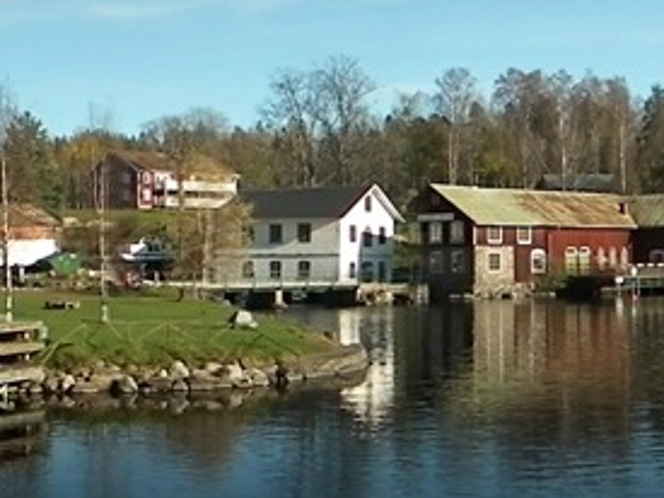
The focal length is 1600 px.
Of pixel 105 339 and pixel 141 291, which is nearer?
pixel 105 339

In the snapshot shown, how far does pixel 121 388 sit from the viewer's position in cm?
2756

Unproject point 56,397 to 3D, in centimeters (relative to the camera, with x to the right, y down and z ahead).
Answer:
(-465, 251, 2680)

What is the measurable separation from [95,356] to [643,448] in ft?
36.0

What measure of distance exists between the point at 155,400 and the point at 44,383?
197cm

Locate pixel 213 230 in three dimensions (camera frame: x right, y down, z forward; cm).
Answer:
(-458, -70, 6168)

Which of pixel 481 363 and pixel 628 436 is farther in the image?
pixel 481 363

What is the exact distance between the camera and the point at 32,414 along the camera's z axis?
24.9m

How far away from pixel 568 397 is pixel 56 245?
5067 centimetres

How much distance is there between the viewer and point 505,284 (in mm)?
68290

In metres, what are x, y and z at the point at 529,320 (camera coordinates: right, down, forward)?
(6.16, 2.22, 50.31)

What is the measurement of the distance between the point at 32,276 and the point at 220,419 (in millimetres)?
36866

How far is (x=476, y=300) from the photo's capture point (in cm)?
6428

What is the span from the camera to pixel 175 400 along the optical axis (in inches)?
1057

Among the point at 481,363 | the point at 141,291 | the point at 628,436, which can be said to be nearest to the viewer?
the point at 628,436

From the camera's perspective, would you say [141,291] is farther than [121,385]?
Yes

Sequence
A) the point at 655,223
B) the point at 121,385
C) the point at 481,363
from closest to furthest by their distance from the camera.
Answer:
the point at 121,385 < the point at 481,363 < the point at 655,223

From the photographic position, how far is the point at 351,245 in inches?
2708

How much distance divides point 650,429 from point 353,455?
4881 millimetres

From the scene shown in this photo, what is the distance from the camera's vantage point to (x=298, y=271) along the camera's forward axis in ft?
227

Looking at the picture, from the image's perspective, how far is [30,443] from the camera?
72.3ft

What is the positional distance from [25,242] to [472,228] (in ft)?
70.4

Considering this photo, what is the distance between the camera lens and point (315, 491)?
18042mm
